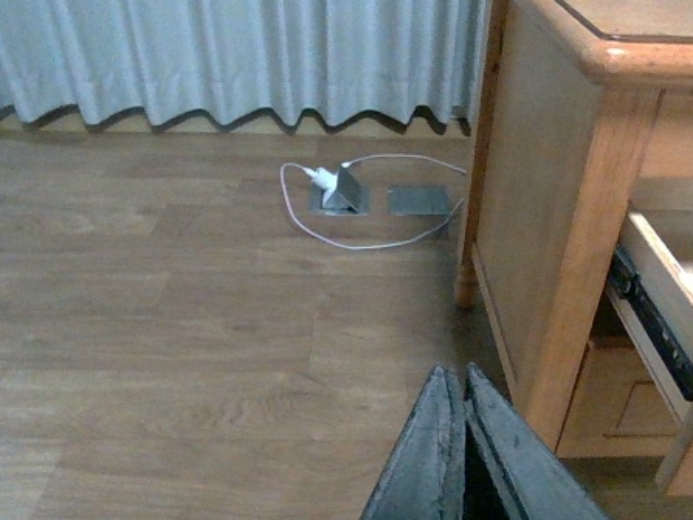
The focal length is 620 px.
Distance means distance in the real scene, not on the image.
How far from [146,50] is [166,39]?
51mm

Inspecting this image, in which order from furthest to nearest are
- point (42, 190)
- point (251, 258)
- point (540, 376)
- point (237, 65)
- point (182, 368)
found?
1. point (237, 65)
2. point (42, 190)
3. point (251, 258)
4. point (182, 368)
5. point (540, 376)

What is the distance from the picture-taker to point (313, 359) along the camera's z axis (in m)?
0.877

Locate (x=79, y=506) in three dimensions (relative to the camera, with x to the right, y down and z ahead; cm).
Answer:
(-29.2, 27.1, 69.0)

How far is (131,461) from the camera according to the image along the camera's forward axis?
74.0 cm

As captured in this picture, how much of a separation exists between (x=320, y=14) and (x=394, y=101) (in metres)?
0.265

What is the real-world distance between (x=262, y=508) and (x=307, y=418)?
0.448ft

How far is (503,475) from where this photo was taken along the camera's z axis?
7.2cm

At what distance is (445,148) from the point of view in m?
1.447

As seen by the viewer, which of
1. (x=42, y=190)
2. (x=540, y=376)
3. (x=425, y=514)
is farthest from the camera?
(x=42, y=190)

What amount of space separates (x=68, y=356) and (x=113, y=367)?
0.237 feet

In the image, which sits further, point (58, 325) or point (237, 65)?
point (237, 65)

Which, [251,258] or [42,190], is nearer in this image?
[251,258]

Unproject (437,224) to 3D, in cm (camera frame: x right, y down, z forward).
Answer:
(17.5, -6.8, 116.9)

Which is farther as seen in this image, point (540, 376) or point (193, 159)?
point (193, 159)

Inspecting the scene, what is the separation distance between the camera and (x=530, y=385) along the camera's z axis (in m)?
0.527

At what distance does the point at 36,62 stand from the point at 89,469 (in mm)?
1059

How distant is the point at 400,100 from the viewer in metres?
1.492

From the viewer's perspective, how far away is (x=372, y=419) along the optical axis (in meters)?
0.784

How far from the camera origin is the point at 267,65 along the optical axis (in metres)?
1.451

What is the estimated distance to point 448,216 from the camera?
1191mm

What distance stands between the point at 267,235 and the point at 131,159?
1.487ft

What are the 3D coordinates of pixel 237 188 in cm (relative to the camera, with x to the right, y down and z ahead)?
(-22.0, -14.5, 128.5)
